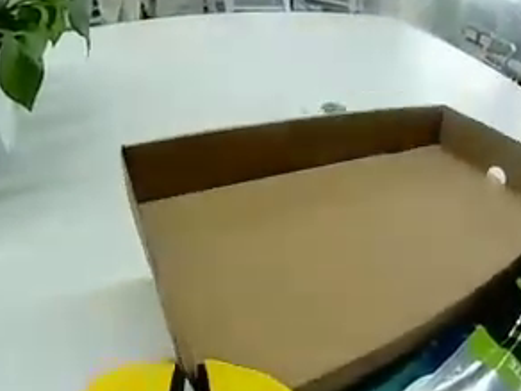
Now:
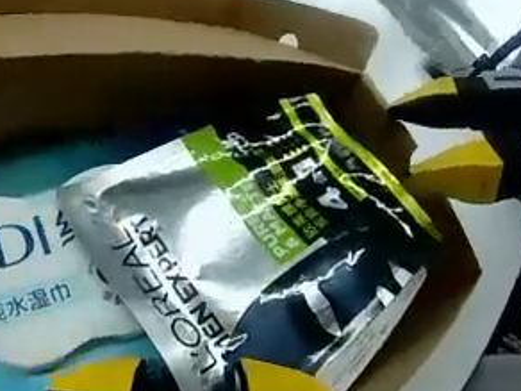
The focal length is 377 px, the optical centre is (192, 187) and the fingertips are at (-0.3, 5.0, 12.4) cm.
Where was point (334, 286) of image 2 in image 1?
out of view
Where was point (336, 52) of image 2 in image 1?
out of view
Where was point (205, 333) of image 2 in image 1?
out of view
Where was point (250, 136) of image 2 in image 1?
[505, 321]
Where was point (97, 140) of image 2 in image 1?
[412, 363]
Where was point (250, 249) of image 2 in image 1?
out of view
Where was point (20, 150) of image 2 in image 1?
[360, 387]
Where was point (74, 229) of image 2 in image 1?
out of view
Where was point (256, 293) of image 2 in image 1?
out of view
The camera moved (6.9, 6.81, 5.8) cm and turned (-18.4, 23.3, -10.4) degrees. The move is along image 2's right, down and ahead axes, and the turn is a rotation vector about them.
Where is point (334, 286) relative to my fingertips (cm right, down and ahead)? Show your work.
Same point in image 1: out of view, so can't triangulate
Depth by eye ~ 14.4 cm
Right of the camera ~ 5.9 cm
Down from the camera ~ 4.1 cm
From the fingertips = (right, down, depth) - fingertips = (5.9, 4.1, 14.4) - (-0.3, 5.0, 12.4) = (6.2, -0.9, 2.0) cm
Between the fingers? no
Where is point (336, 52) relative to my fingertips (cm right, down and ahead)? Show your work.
Same point in image 1: out of view, so can't triangulate
Depth by eye ~ 24.4 cm
Right of the camera ~ 10.3 cm
Down from the camera ~ -9.7 cm
From the fingertips = (right, down, depth) - fingertips = (10.3, -9.7, 24.4) - (-0.3, 5.0, 12.4) = (10.6, -14.7, 12.0) cm
Between the fingers? no
